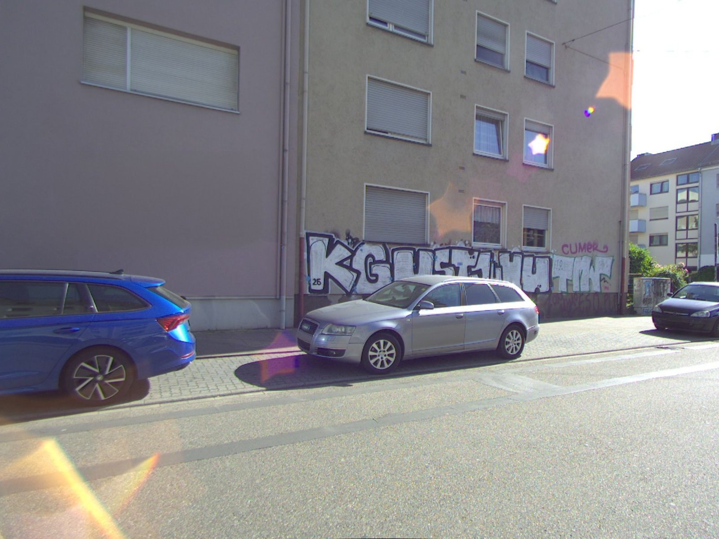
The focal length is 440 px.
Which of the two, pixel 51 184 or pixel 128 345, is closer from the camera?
pixel 128 345

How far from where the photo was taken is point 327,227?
11219 mm

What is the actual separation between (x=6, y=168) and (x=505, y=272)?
12.5 meters

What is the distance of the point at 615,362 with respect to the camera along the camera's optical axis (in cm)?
756

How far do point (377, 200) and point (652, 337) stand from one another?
7830 millimetres

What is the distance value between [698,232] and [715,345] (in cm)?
4225

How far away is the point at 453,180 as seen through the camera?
13.0 metres

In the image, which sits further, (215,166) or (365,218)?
(365,218)

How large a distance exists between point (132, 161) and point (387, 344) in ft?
21.6

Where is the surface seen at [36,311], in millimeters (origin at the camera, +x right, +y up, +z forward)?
(-3563, -446, 5134)

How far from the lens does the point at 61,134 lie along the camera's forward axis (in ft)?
28.8

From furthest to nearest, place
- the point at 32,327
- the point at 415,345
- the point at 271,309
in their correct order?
the point at 271,309 → the point at 415,345 → the point at 32,327

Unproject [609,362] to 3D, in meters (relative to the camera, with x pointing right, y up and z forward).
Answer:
(4.48, -1.60, 7.66)

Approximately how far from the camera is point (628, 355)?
8.28m

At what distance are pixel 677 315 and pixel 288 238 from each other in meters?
10.7

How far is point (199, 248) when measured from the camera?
9828 millimetres

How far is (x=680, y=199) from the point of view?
4416 cm

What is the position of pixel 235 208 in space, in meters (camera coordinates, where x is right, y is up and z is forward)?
(-2.78, 1.32, 10.17)

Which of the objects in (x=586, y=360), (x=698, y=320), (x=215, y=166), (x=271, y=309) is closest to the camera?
(x=586, y=360)

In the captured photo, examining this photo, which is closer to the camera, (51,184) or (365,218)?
(51,184)

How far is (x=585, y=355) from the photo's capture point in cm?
816

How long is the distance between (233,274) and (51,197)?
11.7 ft

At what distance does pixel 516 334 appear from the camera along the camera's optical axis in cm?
822
